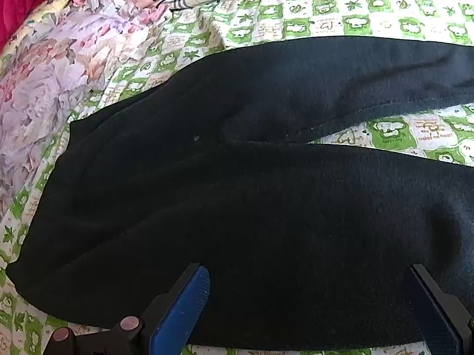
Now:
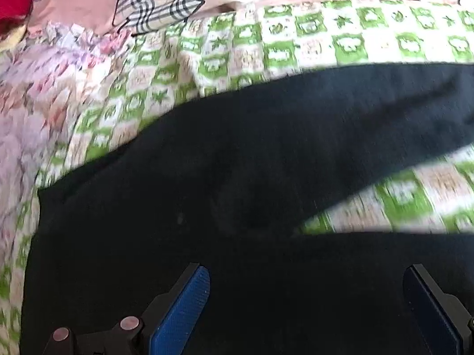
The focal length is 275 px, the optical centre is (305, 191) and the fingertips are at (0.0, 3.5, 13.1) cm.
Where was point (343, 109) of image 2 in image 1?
[345, 68]
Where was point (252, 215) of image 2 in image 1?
[257, 134]
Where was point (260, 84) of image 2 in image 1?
[278, 43]
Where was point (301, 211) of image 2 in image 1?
[299, 135]
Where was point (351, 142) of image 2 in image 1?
[349, 92]
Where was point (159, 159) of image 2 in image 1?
[185, 95]
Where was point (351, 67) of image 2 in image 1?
[356, 38]
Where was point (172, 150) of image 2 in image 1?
[198, 87]
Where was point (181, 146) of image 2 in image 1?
[206, 84]
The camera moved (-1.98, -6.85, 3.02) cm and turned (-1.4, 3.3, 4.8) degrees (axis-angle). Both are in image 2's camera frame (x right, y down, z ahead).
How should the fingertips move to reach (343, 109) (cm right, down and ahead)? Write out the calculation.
Match in image 1: (345, 68)
Lens distortion: too large to triangulate
Depth ~ 24.2 cm
Right of the camera ~ 3.5 cm
Down from the camera ~ -7.5 cm
Offset = (right, down, depth) - fingertips = (3.5, -7.5, 24.2) - (0.0, 3.5, 13.1) = (3.5, -11.0, 11.1) cm
Is that point where the fingertips would close? no
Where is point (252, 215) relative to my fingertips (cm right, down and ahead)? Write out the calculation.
Match in image 1: (257, 134)
Lens distortion: small
Without the rotation = (257, 134) rotated by (1.4, -3.3, -4.8) degrees = (235, 131)
Parallax in y = 131 - 215 = -84 px
Pixels from centre = 131 - 191 = -60 px
Depth = (focal length * move down - pixels from centre * move ahead) / parallax = (275 * (-6.85) - (-60) * 3.02) / (-84) = (-1883.75 - (-181.2)) / (-84) = -1702.55 / (-84) = 20.3 cm
Right of the camera = (x - centre x) * depth / focal length = (252 - 305) * 20.3 / 275 = -3.9 cm
Down from the camera = (y - centre y) * depth / focal length = (215 - 191) * 20.3 / 275 = 1.8 cm
Offset = (right, down, depth) - fingertips = (-3.9, 1.8, 20.3) - (0.0, 3.5, 13.1) = (-3.9, -1.7, 7.2) cm
Is that point where the fingertips would close? no
